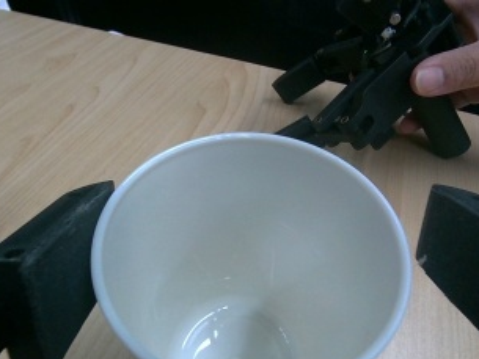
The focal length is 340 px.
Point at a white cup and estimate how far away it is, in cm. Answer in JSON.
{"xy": [252, 256], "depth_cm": 11.9}
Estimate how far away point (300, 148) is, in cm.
9.1
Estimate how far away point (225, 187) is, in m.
0.101
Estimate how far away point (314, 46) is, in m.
1.027
